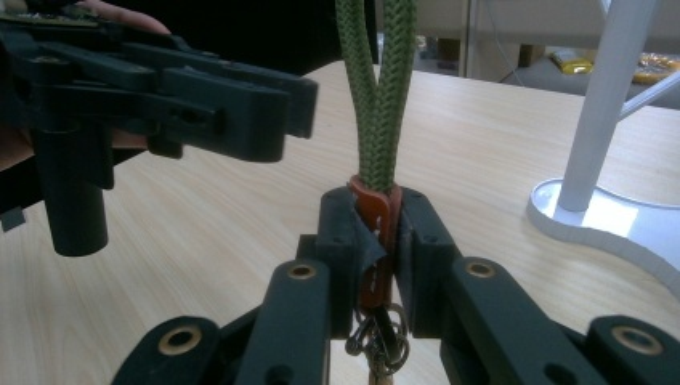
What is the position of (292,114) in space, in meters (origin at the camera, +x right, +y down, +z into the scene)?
(-0.019, -0.032, 0.145)

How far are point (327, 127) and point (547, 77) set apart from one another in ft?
7.492

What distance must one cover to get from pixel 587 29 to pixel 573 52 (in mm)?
865

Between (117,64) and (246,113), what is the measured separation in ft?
0.154

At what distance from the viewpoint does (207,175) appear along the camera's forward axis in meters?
0.405

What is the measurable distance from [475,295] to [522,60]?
2732 millimetres

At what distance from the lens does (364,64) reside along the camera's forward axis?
0.083 metres

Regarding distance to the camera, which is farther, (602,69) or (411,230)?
(602,69)

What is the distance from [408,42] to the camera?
7.2cm

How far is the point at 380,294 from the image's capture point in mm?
89

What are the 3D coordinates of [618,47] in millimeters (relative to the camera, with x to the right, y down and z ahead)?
(151, -79, 187)

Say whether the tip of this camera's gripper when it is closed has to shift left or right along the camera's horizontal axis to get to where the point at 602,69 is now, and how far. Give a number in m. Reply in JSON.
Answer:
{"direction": "right", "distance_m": 0.142}

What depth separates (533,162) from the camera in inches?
12.94

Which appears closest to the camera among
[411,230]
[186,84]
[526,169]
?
[411,230]

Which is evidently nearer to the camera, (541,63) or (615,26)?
(615,26)

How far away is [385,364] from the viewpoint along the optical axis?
0.289 ft

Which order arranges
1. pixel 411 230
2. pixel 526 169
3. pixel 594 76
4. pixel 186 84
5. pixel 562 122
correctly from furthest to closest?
pixel 562 122, pixel 526 169, pixel 594 76, pixel 186 84, pixel 411 230

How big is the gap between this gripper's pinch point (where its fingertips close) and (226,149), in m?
0.050

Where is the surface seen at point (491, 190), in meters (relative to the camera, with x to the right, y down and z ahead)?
(0.134, -0.002, 0.307)

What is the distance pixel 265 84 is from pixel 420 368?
0.174 m

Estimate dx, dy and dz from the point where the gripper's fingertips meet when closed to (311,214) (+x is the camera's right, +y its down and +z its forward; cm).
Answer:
(-3.4, 1.4, 21.0)

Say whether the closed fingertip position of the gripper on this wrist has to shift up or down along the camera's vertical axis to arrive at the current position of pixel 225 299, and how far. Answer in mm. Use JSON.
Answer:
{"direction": "down", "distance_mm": 74}

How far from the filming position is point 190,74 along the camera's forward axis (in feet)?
0.355

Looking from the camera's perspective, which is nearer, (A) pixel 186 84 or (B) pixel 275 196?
(A) pixel 186 84

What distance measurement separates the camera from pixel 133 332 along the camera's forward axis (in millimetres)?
249

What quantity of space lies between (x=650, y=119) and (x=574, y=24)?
1612 mm

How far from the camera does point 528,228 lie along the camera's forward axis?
26.7cm
